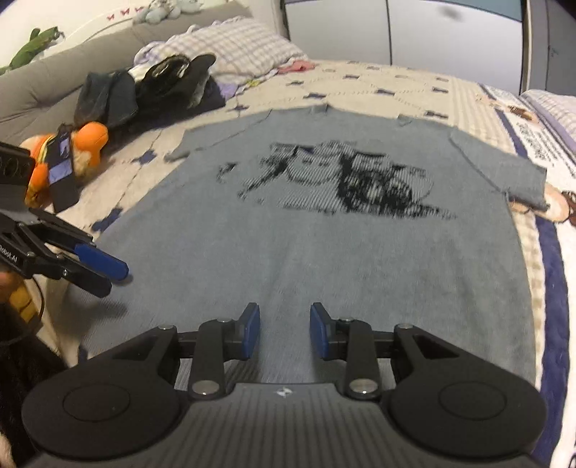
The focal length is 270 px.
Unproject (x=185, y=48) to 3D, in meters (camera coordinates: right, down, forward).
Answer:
(-0.347, -0.689, 0.710)

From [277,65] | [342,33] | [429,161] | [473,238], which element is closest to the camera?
[473,238]

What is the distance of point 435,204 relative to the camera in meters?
0.244

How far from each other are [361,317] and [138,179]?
41.1cm

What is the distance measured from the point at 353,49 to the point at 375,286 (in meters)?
1.826

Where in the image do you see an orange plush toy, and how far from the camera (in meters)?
(91, 136), 0.398 meters

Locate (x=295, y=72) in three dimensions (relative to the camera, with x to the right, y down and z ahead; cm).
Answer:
(4.7, -71.1, 94.5)

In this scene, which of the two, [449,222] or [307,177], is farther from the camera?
[307,177]

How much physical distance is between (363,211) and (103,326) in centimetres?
26.4

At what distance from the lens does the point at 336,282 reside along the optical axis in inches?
7.74

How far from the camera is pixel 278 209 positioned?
271 mm

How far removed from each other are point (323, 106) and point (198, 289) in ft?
1.460

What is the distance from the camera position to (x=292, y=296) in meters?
0.193

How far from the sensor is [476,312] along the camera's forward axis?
6.06 inches

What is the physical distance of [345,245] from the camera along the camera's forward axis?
0.222 m

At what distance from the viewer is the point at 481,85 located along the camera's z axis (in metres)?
0.755

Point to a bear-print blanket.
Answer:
(554, 252)

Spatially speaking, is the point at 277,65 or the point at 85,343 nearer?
the point at 85,343

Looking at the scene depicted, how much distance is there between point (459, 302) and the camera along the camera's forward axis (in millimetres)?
164
